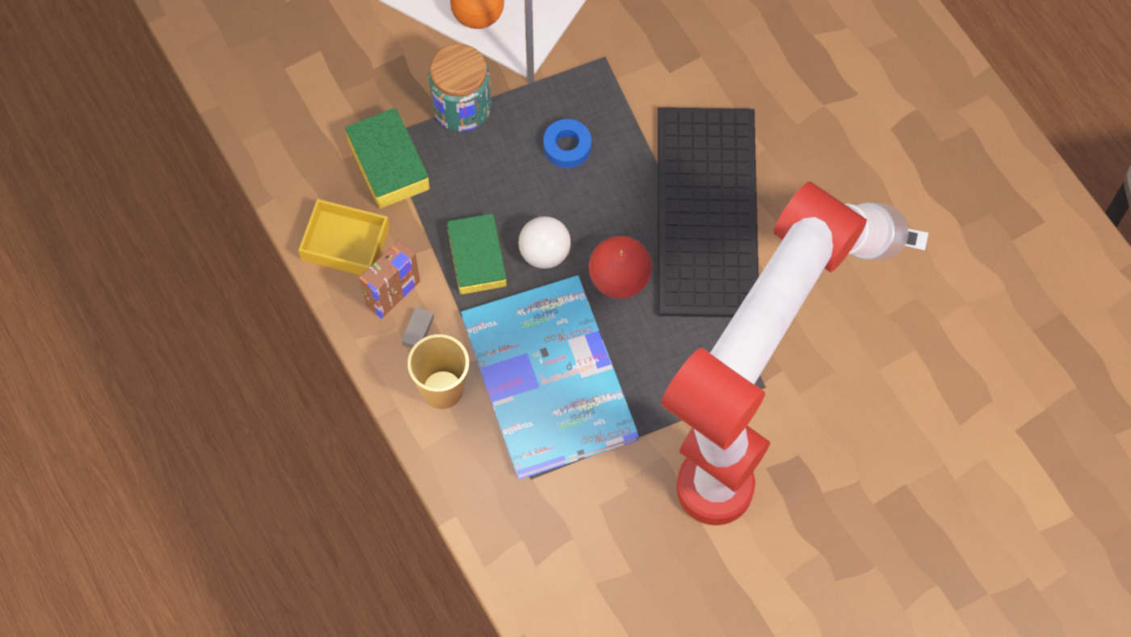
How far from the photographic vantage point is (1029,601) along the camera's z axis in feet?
7.501

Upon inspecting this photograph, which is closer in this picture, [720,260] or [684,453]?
[684,453]

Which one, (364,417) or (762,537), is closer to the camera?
(762,537)

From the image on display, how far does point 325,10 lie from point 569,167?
0.416m

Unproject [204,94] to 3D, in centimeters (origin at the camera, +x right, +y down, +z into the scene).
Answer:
(-48.8, -30.4, 255.7)

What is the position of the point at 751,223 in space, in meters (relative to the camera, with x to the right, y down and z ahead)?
(0.243, -0.124, 2.466)

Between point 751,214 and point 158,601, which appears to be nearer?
point 751,214

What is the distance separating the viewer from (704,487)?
2.263 meters

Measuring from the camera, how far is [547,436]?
2.347m

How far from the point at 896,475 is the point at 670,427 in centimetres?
28.6

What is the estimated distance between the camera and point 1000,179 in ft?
8.236

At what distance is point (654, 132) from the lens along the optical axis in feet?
8.320

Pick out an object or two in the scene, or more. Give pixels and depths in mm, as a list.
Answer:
- box (390,279): 2360 mm
- sponge (387,158): 2474 mm

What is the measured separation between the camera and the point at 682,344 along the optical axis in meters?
2.414

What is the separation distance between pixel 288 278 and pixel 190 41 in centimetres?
77.9

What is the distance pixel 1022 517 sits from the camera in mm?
2327

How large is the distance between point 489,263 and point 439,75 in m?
0.253

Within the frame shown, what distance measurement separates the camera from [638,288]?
2396mm
